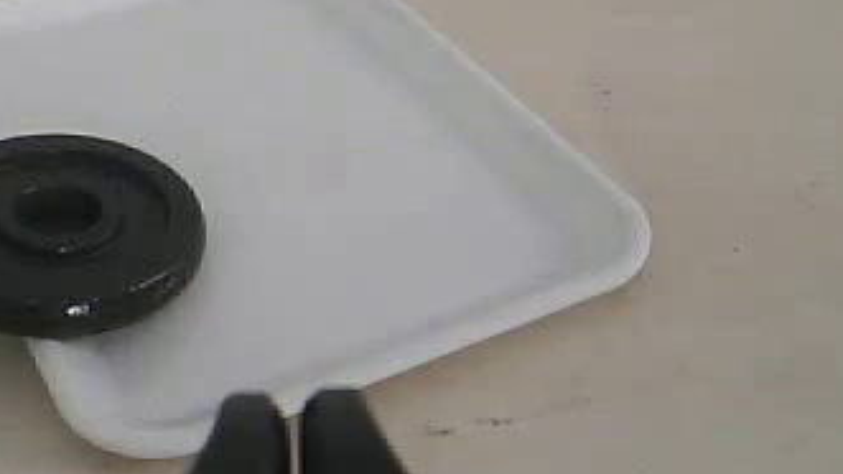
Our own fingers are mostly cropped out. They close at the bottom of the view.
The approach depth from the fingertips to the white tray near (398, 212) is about 294 mm.
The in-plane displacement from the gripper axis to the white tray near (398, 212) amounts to 37 mm to the right and 103 mm down.
